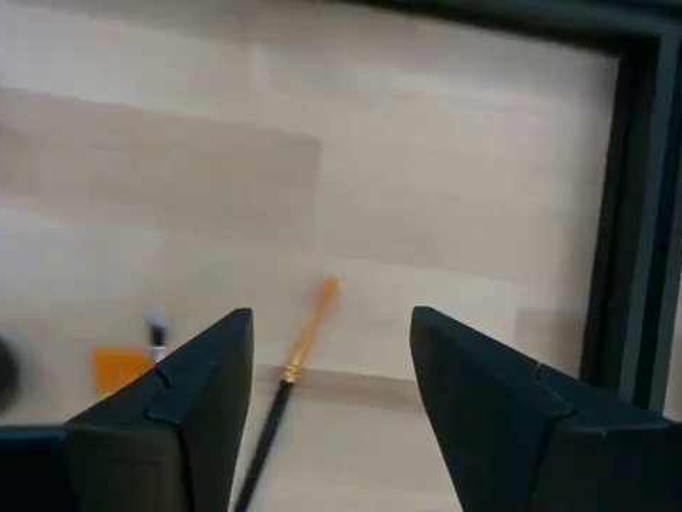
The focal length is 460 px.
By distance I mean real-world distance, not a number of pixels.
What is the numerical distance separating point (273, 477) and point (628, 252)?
16.3 cm

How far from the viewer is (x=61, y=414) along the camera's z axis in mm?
162

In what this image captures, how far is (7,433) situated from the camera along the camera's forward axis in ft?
0.105

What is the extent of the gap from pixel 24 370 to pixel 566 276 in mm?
215

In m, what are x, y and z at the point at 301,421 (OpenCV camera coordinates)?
(-0.016, 0.064, 0.180)

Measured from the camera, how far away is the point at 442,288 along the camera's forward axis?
0.190 metres

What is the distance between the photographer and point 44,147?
0.160m

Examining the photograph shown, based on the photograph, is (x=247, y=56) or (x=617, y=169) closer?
(x=247, y=56)

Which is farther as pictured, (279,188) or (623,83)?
(623,83)

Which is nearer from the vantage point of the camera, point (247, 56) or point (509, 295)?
point (247, 56)

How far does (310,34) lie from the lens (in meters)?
0.178

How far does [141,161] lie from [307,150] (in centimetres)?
6.3

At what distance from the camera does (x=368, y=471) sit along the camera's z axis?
0.609 feet

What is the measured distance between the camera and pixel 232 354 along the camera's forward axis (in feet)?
0.261

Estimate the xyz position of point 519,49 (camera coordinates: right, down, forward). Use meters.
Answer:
(0.072, -0.084, 0.194)

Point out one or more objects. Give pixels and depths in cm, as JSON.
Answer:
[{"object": "orange-tipped brush", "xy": [300, 346], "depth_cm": 17.9}]

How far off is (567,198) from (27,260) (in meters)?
0.213

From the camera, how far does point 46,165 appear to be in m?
0.160
